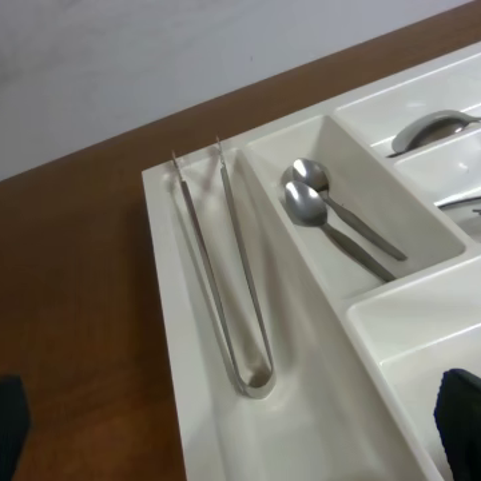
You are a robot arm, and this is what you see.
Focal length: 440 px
Query: Relative to the TCP, is the steel spoon at pixel x=440, y=124 off to the right? (yes/no)
Result: yes
Query: How far must I push the gripper forward so the fingertips line up with the steel spoon at pixel x=440, y=124? A rough figure will do. Spell it out.
Result: thirty-two centimetres
